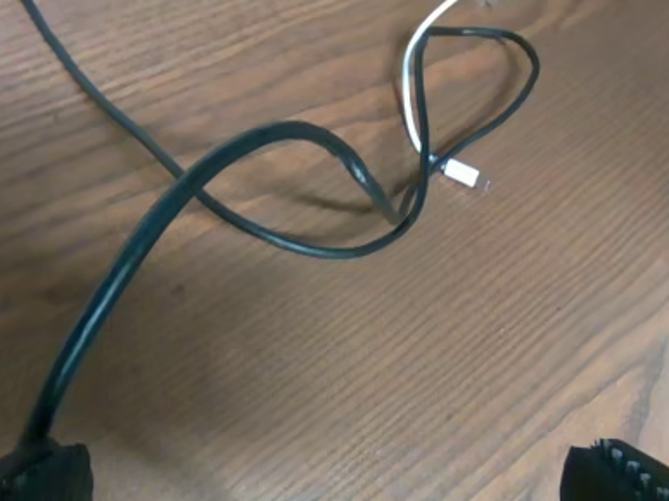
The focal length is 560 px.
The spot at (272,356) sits 240 mm from the camera.
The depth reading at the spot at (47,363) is 216 mm.
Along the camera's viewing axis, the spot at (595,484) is 95 mm out.
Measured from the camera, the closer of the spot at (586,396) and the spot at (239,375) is the spot at (239,375).
